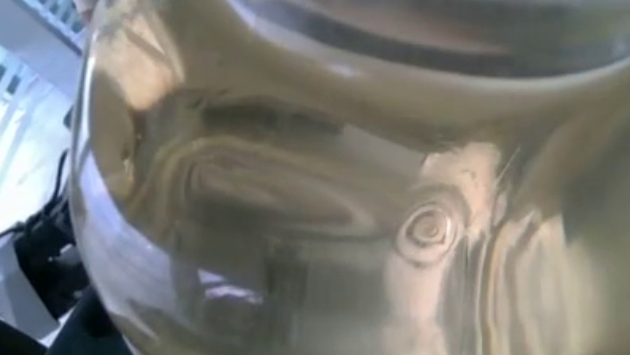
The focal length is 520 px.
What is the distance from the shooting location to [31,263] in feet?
1.92

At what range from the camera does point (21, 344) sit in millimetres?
317

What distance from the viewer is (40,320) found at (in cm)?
59.9

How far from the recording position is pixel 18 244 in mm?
583
